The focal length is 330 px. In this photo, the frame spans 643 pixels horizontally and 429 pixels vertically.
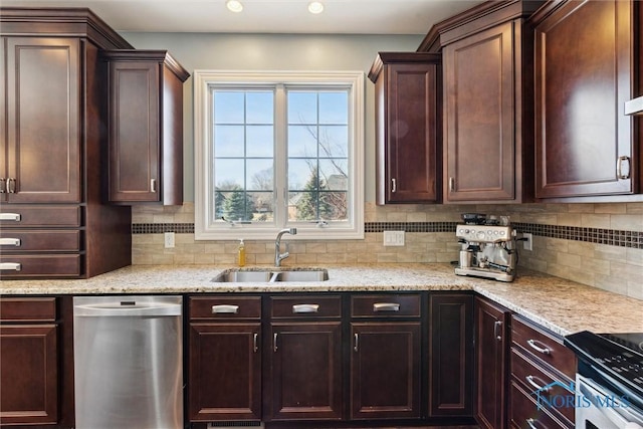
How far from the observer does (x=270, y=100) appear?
2.68 metres

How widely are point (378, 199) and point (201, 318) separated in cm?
147

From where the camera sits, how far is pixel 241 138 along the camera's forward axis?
2686 mm

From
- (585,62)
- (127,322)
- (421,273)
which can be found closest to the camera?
(585,62)

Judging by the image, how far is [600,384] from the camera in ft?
3.44

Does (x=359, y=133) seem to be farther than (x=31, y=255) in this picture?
Yes

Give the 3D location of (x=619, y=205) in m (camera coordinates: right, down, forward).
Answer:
(1.54, -0.05, 1.69)

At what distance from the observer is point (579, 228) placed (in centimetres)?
193

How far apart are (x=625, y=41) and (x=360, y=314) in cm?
173

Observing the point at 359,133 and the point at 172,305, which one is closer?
the point at 172,305

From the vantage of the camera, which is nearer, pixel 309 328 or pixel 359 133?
pixel 309 328

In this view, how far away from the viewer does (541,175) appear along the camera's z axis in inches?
70.3

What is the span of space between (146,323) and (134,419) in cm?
55

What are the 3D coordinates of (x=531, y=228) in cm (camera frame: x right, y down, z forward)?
(150, 10, 234)

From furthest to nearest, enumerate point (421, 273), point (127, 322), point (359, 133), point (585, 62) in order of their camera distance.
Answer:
point (359, 133) → point (421, 273) → point (127, 322) → point (585, 62)

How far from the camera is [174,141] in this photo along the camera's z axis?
2441 mm

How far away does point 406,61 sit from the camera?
2244 millimetres

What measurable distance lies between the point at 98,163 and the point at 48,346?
1135 millimetres

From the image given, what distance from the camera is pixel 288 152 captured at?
2.68 metres

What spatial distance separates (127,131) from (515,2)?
2.52 m

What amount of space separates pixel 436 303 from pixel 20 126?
8.98ft

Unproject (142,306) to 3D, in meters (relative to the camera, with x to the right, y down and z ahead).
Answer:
(-1.02, 0.52, 1.86)

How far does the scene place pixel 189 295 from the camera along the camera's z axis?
74.9 inches
